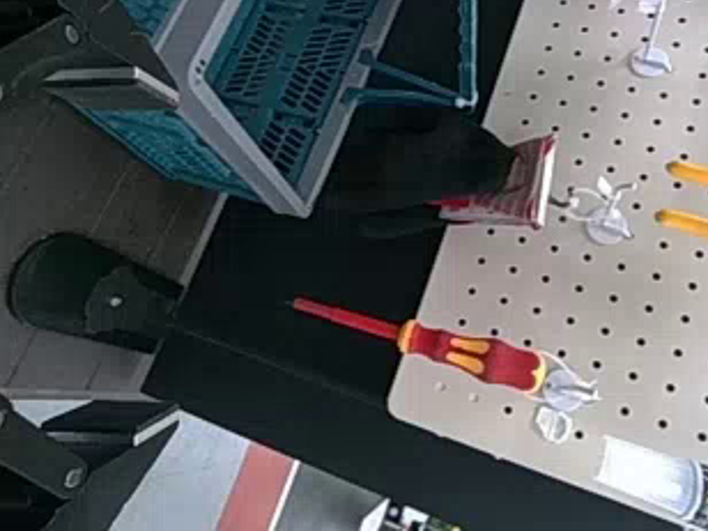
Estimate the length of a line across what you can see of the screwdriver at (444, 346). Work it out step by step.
True span ≈ 18.8 cm
Edge pixels: (296, 300), (544, 377)
Apparent span = √((544 - 296)² + (377 - 300)²) = 260 px
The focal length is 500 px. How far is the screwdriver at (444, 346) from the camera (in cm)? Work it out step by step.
Distance from the camera = focal length · true span / apparent span = 500 · 18.8 / 260 = 36.2 cm
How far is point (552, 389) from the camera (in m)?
0.409
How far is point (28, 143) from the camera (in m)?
0.364
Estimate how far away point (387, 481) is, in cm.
45.3
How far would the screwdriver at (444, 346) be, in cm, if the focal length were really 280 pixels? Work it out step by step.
Distance from the camera = focal length · true span / apparent span = 280 · 18.8 / 260 = 20.2 cm
